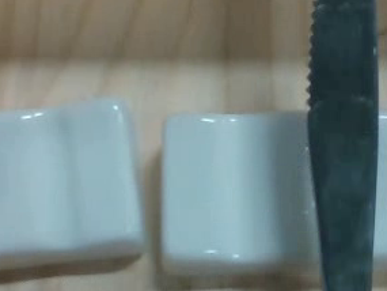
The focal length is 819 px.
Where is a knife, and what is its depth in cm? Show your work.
Position in the image: (345, 128)
Edge pixels: (309, 108), (378, 108)
Span in the image = 378 − 309 = 69 px
Real span ≈ 1.5 cm
Depth = focal length × real span ÷ span in the image = 819 × 1.5 ÷ 69 = 17.8 cm
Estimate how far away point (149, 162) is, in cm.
25.1
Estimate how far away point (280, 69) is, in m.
0.261
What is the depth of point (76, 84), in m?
0.262
